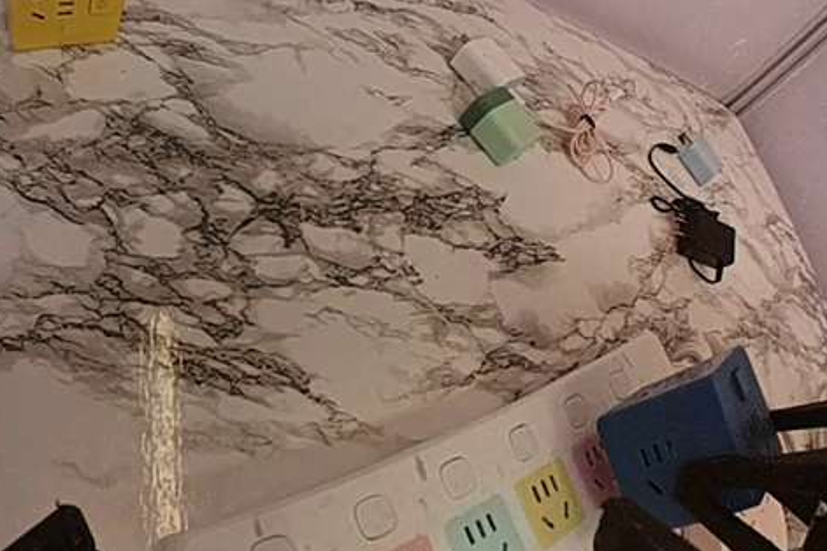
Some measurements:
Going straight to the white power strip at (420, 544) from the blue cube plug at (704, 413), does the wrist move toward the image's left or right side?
left
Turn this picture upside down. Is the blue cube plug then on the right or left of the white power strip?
left
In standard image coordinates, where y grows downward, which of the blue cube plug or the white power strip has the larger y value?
the white power strip
